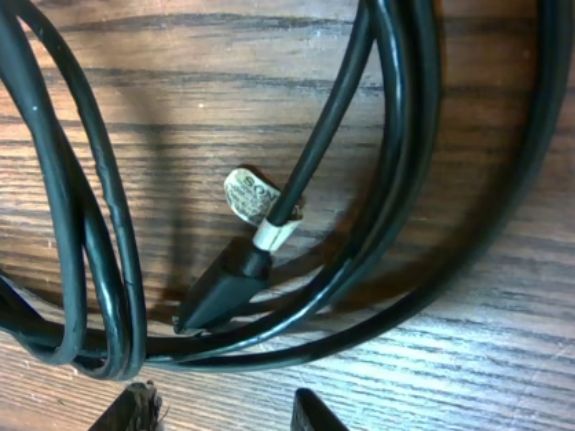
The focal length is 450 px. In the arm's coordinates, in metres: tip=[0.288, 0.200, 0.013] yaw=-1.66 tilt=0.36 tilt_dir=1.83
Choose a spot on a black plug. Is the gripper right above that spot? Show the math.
Black plug: pixel (230, 287)
Going straight down, the gripper lands at: (251, 358)
Error right in the picture ≈ -0.005 m
Error up in the picture ≈ 0.022 m
Picture right, in the arm's axes = (cos(yaw), sin(yaw)) = (cos(-1.66), sin(-1.66)) = (-0.089, -0.996)
Picture up, in the arm's axes = (-sin(yaw), cos(yaw)) = (0.996, -0.089)
Move = error right × picture right + error up × picture up = -0.005 × (-0.089, -0.996) + 0.022 × (0.996, -0.089) = (0.022, 0.003) m
Goal = tip + move = (0.288, 0.200) + (0.022, 0.003) = (0.310, 0.203) m
Distance to move = √(0.022² + 0.003²) = 0.022 m
Lined up (within 0.02 m)? 0.022 ≥ 0.02, so no
